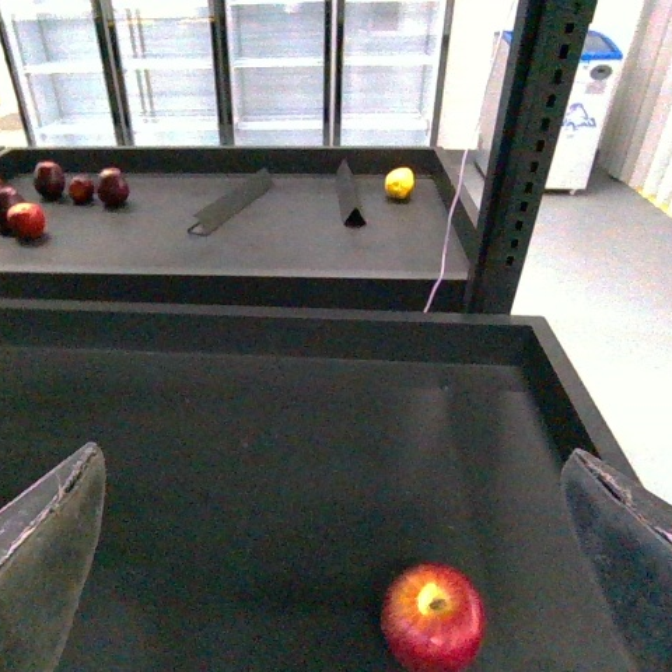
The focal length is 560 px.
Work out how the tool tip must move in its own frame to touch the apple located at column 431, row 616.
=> right by 4.0 inches, then down by 12.5 inches, then forward by 7.2 inches
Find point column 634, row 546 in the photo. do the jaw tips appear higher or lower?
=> higher
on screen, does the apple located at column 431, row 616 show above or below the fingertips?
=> below
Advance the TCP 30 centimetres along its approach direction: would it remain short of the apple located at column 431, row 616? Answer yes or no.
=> no
